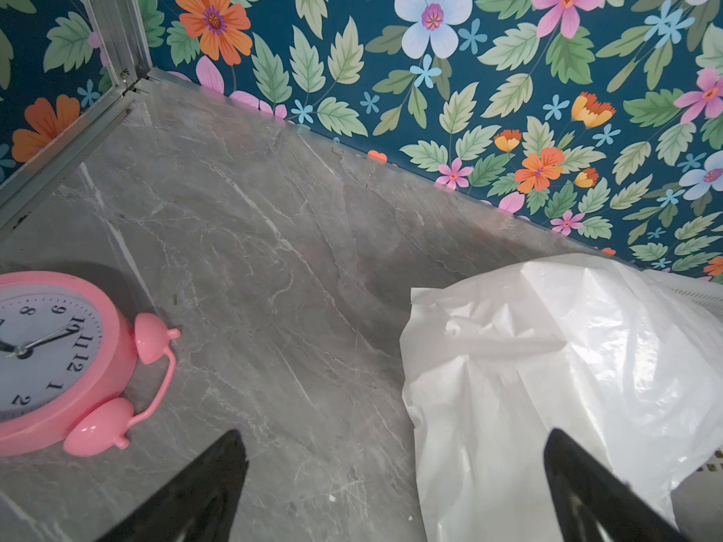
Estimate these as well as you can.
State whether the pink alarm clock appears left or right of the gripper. left
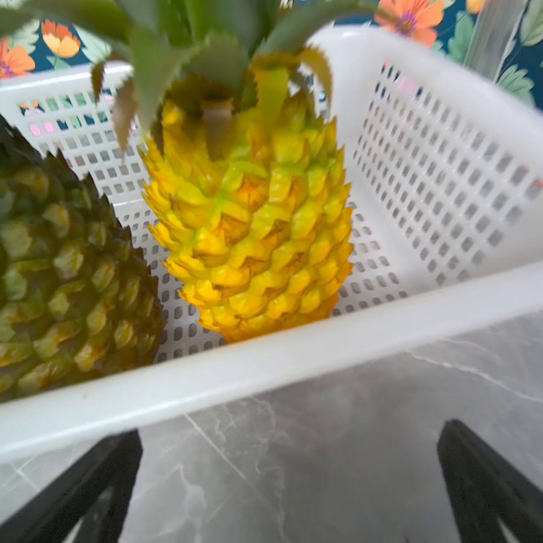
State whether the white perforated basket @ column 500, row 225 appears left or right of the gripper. right
